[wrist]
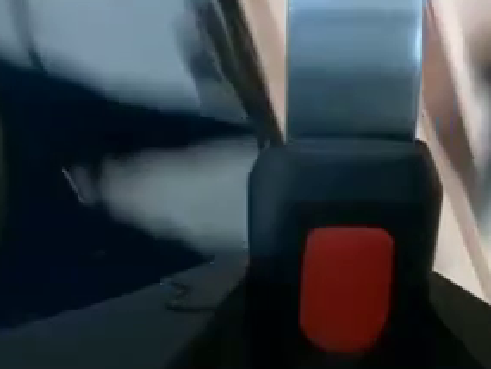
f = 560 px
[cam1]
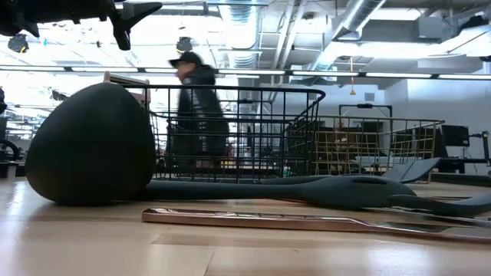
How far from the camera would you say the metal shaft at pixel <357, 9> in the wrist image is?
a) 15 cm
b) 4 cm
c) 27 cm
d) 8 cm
d) 8 cm
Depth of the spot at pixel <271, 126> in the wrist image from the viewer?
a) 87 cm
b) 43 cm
b) 43 cm
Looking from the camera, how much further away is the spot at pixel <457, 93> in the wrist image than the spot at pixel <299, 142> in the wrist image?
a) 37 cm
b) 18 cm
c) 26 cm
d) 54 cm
c) 26 cm
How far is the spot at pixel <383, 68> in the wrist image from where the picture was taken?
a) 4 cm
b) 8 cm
b) 8 cm
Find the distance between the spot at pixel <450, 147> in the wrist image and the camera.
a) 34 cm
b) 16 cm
a) 34 cm
